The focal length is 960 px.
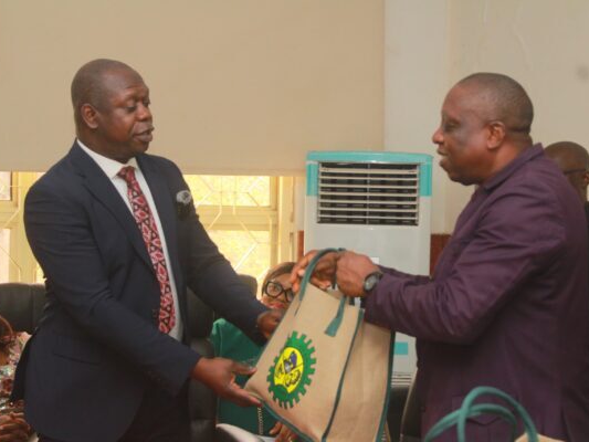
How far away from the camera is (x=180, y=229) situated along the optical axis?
241 cm

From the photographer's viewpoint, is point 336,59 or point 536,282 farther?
point 336,59

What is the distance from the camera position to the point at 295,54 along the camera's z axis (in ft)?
14.4

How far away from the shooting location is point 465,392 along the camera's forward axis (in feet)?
6.24

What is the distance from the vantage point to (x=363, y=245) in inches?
151

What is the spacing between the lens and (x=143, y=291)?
224 cm

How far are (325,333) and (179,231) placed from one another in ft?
1.94

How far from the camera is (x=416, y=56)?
453 centimetres

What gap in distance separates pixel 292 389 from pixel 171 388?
1.16 feet

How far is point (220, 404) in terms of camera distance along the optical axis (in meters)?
3.49

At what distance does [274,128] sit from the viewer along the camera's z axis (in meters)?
4.38

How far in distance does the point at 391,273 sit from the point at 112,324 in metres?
0.64

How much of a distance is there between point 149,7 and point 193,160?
716 mm

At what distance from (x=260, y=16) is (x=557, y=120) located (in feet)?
4.91

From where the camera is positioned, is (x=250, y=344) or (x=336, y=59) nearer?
(x=250, y=344)

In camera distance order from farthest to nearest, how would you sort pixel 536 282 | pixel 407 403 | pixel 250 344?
pixel 250 344
pixel 407 403
pixel 536 282

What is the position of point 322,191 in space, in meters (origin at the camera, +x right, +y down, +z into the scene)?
(0.11, -0.12, 3.87)

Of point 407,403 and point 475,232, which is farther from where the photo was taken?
point 407,403

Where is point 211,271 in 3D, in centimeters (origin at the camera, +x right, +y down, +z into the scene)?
(-22, 13, 253)

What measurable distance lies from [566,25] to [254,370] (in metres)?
2.08

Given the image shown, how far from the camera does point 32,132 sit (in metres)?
4.28

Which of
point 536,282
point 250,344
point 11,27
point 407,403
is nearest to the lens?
point 536,282

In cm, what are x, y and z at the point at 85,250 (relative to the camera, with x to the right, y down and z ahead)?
(-47, 7, 218)
